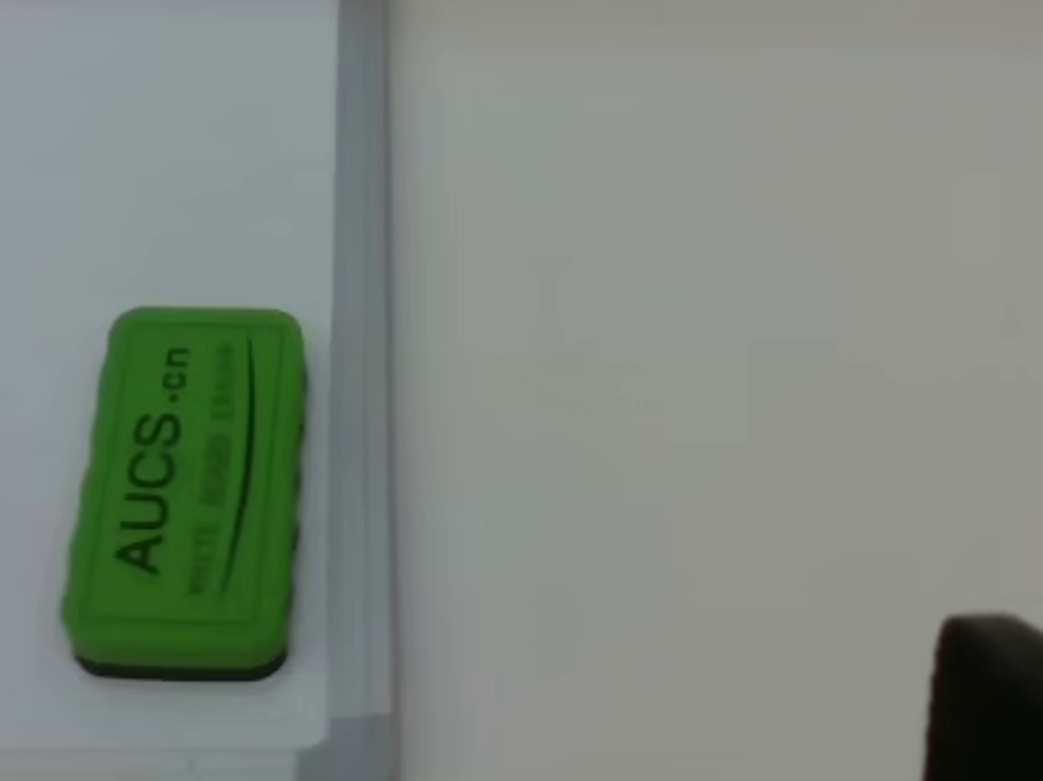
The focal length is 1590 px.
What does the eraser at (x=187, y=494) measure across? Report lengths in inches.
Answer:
I'd estimate 2.3 in.
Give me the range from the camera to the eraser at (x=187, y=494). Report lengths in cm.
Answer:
43.4 cm.
